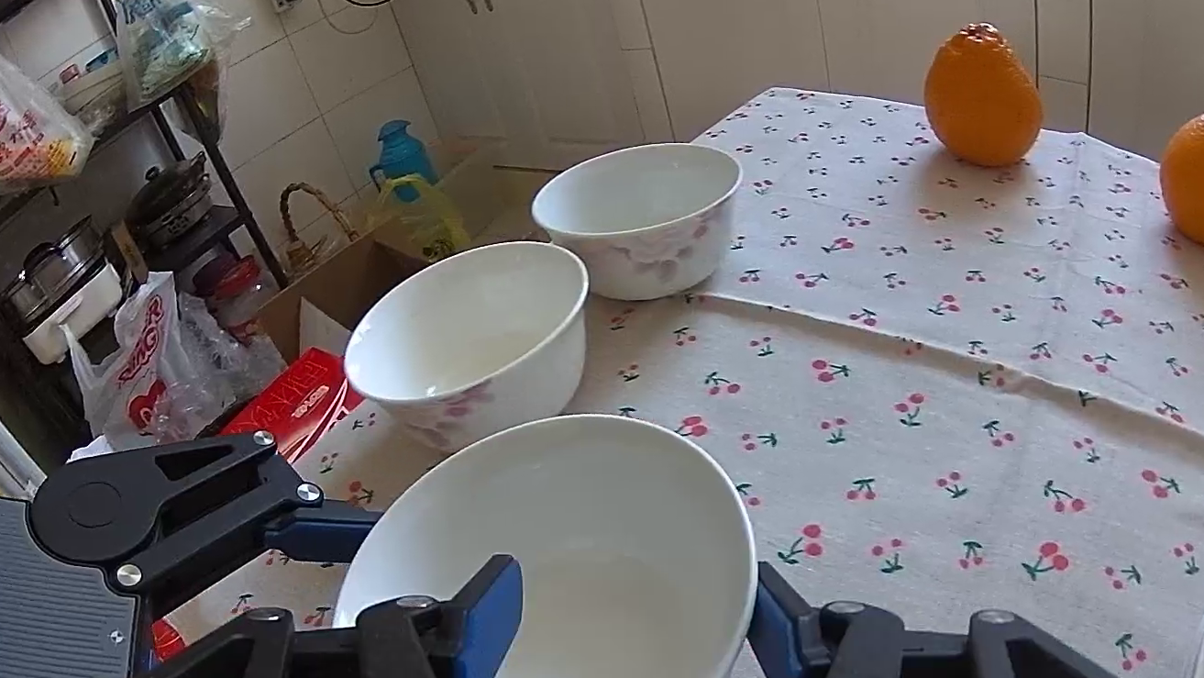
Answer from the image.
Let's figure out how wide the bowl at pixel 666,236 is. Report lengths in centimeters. 10.1 cm
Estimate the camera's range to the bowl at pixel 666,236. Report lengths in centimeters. 30.5 cm
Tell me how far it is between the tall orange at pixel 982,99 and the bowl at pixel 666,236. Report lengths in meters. 0.240 m
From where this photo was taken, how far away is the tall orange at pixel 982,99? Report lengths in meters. 0.354 m
